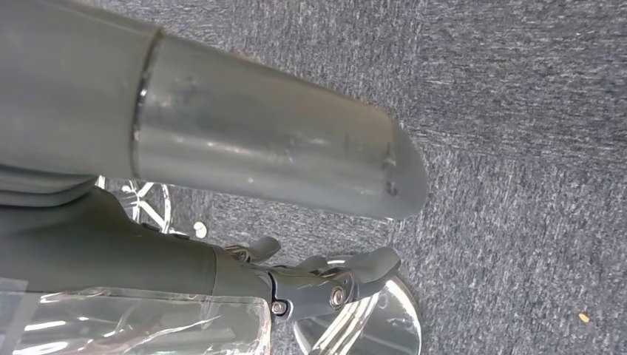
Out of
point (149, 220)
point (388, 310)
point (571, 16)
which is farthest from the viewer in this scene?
point (149, 220)

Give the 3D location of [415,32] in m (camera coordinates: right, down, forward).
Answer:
(0.200, -0.290, 0.617)

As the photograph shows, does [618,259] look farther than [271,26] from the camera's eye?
No

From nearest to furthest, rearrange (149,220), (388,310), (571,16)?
(571,16) → (388,310) → (149,220)

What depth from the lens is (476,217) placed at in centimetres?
61.2

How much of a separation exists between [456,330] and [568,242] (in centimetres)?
27.1

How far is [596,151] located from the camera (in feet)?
1.700

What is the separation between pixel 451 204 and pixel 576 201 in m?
0.198

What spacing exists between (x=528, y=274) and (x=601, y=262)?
109 millimetres

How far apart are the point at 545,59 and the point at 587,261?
0.353m

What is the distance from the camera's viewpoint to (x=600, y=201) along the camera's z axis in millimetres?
524

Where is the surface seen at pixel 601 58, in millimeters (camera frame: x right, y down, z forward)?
(459, -196, 502)

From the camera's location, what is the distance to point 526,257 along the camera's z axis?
1.912ft

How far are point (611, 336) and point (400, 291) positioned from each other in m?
0.353

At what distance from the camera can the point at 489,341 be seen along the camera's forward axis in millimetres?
628

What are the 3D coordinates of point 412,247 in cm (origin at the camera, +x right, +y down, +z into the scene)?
(21.3, 13.9, 67.4)

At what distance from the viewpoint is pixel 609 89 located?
0.502 m

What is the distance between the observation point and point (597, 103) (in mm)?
510

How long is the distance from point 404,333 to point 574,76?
568mm

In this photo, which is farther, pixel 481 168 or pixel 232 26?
pixel 232 26

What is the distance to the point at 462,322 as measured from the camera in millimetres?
647

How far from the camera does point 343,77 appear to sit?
2.275ft
